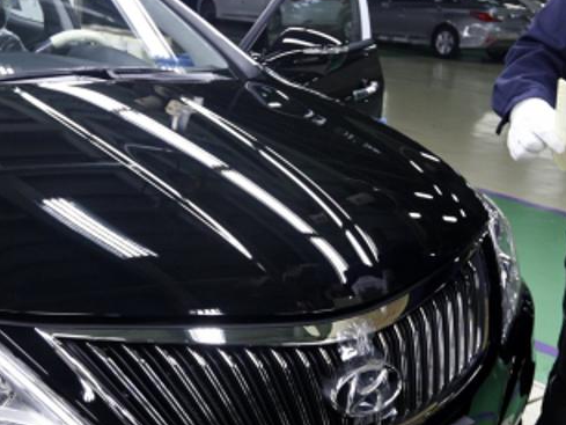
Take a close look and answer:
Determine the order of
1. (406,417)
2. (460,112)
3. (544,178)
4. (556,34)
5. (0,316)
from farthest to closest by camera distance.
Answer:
(460,112)
(544,178)
(556,34)
(406,417)
(0,316)

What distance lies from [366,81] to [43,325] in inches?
86.8

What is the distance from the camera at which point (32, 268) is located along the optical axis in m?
1.18

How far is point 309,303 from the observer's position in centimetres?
127

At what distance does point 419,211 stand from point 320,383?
50cm

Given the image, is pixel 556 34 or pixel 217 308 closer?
pixel 217 308

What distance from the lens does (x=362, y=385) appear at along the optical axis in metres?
1.28

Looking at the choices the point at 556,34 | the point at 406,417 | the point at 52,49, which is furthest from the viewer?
the point at 52,49

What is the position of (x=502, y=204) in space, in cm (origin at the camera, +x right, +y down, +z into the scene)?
(123, -4, 511)

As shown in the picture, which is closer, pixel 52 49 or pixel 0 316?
pixel 0 316

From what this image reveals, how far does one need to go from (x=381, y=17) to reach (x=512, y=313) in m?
14.3

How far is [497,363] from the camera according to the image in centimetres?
157

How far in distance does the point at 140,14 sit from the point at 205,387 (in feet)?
5.08

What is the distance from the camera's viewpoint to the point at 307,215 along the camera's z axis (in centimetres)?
148

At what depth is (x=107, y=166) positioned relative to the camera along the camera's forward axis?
1.53 m

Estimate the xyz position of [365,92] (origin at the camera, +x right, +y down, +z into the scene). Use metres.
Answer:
(0.29, -0.43, 3.17)

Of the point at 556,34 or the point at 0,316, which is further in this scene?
the point at 556,34

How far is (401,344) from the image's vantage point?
136 centimetres

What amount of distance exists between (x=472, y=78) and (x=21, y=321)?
11.1 m

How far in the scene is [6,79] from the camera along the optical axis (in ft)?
6.35

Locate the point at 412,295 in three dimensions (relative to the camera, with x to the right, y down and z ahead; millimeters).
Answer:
(201, 132, 1413)

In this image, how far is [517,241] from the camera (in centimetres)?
432

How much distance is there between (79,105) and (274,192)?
0.54 m
